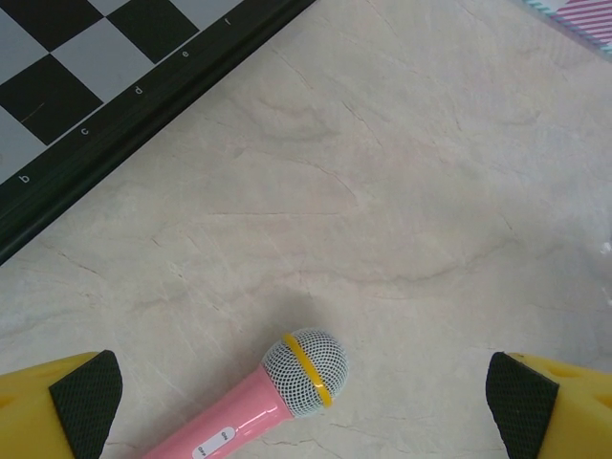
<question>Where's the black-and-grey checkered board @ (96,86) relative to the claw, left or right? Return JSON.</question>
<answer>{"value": "left"}</answer>
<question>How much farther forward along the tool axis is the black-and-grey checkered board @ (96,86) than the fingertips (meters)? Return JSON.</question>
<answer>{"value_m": 0.164}</answer>
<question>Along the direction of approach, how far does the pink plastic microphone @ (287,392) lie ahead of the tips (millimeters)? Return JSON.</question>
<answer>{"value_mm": 87}</answer>
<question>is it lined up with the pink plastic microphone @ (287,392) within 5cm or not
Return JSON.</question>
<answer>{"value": false}</answer>
